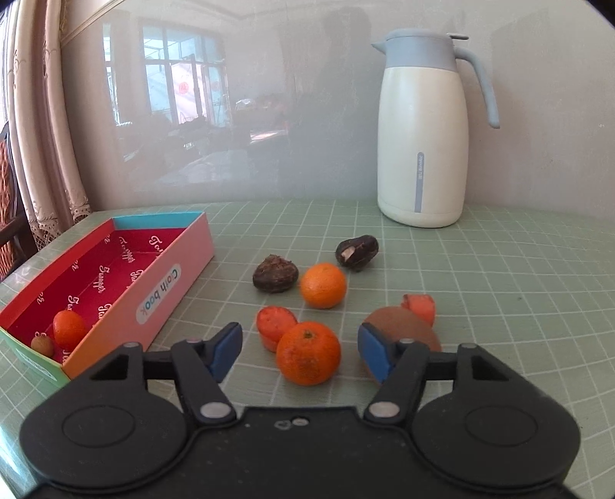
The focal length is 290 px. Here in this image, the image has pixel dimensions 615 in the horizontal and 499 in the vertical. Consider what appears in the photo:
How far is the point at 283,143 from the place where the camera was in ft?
1.473

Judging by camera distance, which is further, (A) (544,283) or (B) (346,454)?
(A) (544,283)

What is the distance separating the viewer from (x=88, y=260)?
0.944 feet

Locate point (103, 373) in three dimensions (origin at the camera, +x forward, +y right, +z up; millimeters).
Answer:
(66, -60, -34)

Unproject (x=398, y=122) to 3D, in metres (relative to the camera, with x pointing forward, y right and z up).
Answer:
(0.294, 0.114, 0.164)

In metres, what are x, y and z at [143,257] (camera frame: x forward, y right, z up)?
(0.332, -0.206, 0.005)

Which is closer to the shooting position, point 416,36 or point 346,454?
point 346,454

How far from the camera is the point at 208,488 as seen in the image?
35mm

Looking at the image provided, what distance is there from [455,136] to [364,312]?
9.21 inches

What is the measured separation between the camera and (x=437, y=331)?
0.649ft

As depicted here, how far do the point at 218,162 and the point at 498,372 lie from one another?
1.716ft

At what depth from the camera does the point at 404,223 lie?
0.346 meters

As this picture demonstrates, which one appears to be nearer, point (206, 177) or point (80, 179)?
point (206, 177)

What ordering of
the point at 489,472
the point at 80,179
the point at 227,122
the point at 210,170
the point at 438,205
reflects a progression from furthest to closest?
the point at 80,179
the point at 210,170
the point at 227,122
the point at 438,205
the point at 489,472

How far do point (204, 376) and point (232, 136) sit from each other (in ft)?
1.555

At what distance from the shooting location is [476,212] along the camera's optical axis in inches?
14.57

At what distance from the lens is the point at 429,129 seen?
0.278 metres

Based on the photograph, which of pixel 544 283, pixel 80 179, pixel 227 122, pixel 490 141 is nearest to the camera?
pixel 544 283

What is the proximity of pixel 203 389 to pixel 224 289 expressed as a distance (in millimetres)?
212

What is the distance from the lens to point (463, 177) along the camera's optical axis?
311mm

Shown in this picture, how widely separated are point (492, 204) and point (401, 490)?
0.497 m

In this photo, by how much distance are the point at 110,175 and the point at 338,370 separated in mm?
682

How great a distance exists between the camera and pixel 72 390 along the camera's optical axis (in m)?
0.050
